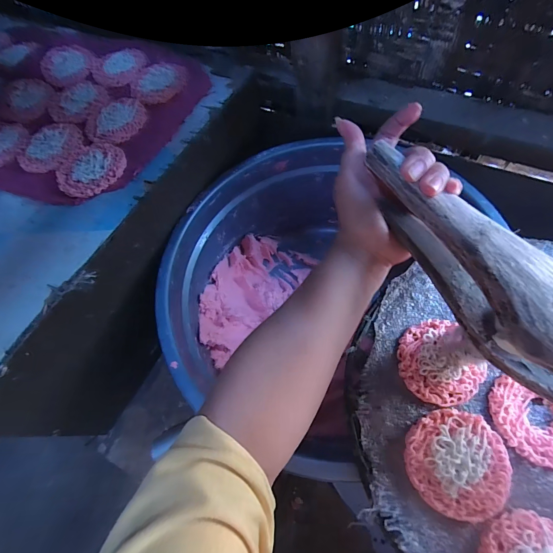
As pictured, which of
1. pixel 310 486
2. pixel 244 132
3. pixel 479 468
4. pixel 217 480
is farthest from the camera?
pixel 244 132

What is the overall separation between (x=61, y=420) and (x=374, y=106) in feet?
2.023

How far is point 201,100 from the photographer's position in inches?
16.55

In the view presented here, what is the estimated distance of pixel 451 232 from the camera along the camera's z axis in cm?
21.4

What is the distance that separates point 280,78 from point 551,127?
433 mm

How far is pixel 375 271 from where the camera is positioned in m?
0.260

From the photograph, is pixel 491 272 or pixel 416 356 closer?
pixel 491 272

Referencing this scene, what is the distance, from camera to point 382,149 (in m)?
0.237

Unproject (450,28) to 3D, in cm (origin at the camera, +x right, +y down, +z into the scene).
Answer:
(25.6, -36.4, 46.3)

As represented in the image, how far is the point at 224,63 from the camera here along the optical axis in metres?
0.445

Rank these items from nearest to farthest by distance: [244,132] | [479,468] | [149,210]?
[479,468] < [149,210] < [244,132]

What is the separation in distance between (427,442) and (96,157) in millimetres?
461

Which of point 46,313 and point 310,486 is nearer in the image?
point 46,313

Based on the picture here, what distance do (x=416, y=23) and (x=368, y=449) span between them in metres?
0.587

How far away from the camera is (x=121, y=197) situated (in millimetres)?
357

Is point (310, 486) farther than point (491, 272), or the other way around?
point (310, 486)

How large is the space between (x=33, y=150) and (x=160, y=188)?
18.0 cm

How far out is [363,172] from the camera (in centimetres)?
25.2

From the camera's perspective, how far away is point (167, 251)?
39.7 centimetres

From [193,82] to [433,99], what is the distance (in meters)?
0.371

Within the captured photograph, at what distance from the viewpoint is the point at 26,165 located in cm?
38.5

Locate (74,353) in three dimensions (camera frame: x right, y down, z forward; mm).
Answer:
(-227, 87, 355)

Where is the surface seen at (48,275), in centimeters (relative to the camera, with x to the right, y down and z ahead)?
(-23.9, -0.1, 33.1)
